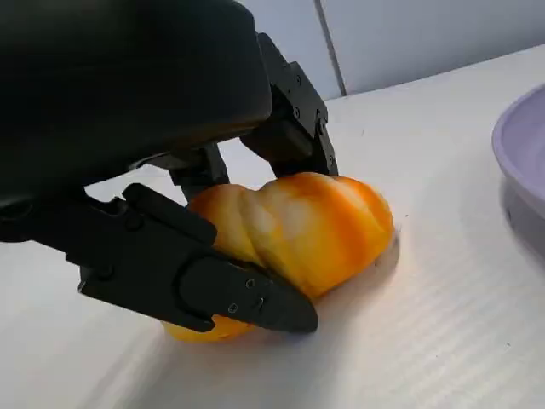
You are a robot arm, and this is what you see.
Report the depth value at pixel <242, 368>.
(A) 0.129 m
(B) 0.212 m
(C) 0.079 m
(A)

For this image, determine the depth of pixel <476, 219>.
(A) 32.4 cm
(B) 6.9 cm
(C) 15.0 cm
(C)

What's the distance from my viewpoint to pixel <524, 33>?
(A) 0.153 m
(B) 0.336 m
(B)

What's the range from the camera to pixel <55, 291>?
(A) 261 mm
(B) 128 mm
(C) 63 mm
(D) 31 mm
(A)

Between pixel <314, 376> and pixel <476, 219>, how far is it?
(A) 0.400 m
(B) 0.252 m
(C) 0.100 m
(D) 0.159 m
(C)

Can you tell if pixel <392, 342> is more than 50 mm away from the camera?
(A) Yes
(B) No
(A)

